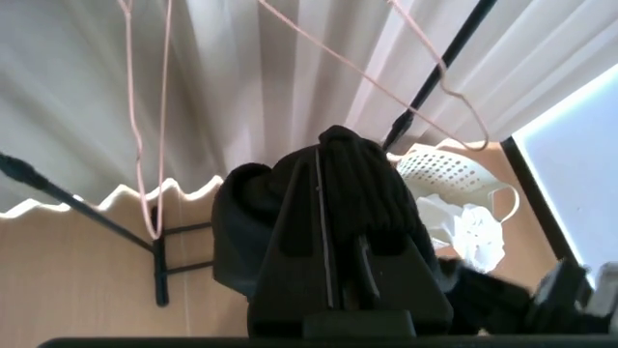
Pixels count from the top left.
[request] Estimate depth: the surface at <189, 273>. Answer in cm.
[reply] 128.7
[request] Do you think the surface at <16, 53> or the surface at <583, 171> is closer to the camera?
[reply] surface at <16, 53>
[request] If you stretched a string from the surface at <565, 56> straight to the surface at <587, 165>, how long would it be in cm?
[reply] 53.7
[request] Depth to the surface at <565, 56>, please. Answer in cm.
[reply] 106.6
[request] please estimate depth for the surface at <79, 171>
Answer in cm.
[reply] 114.5
[request] Quick sanity check: the surface at <587, 165> more than 67 cm out from the camera? (Y/N)
[reply] Y.
